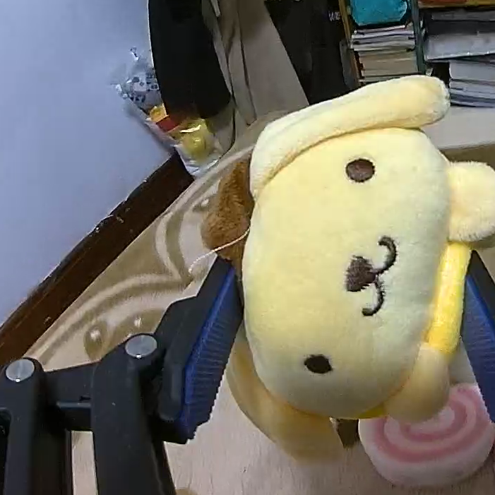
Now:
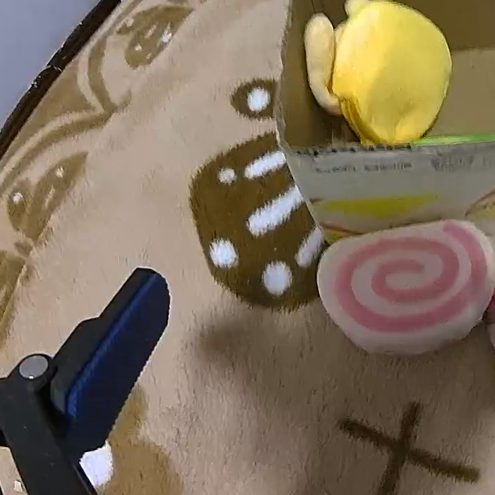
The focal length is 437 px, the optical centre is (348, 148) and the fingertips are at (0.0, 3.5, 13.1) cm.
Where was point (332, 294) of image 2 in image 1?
[368, 435]
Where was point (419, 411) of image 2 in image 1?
out of view
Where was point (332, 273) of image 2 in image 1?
[370, 418]
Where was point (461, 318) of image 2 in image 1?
[469, 453]
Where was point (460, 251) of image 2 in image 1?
[468, 405]
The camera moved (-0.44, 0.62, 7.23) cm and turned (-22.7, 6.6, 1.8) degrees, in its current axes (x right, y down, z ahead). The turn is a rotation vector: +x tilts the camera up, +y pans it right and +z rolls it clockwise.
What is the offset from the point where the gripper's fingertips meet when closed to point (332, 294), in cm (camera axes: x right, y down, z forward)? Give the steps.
In image 1: (368, 435)
Lens distortion: too large to triangulate
Depth by eye ≈ 17.7 cm
Right of the camera ≈ -0.7 cm
Down from the camera ≈ 6.2 cm
From the fingertips = (right, down, depth) - fingertips = (-0.7, 6.2, 17.7) - (0.0, 3.5, 13.1) = (-0.7, 2.7, 4.6) cm
Would the fingertips close on that exact spot? no
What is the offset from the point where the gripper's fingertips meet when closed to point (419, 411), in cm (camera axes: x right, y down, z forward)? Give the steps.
In image 1: out of view, so can't triangulate
Depth by eye ≈ 18.7 cm
Right of the camera ≈ 3.6 cm
Down from the camera ≈ 13.1 cm
From the fingertips = (right, down, depth) - fingertips = (3.6, 13.1, 18.7) - (0.0, 3.5, 13.1) = (3.6, 9.6, 5.6) cm
Would the fingertips close on that exact spot? no
